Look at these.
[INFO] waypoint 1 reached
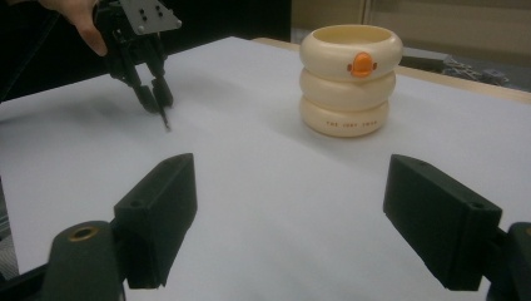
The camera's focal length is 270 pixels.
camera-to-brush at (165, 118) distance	36.3cm
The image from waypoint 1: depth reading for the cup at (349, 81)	26.3cm
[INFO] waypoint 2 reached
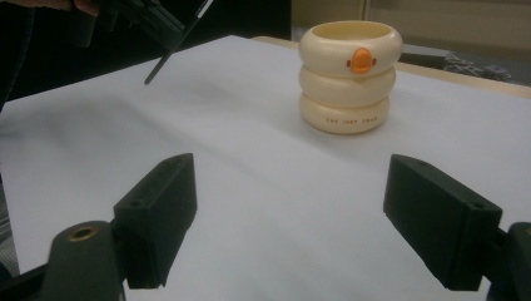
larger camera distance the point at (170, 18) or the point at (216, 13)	The point at (216, 13)
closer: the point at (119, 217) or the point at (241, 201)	The point at (119, 217)
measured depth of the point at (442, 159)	25.9cm
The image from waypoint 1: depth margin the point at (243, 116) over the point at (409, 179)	26.7cm
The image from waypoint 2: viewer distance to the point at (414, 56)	210.6cm
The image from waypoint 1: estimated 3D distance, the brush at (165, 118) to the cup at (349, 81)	23.8cm
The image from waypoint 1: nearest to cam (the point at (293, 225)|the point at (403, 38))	The point at (293, 225)
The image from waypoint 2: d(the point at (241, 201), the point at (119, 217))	17.7cm
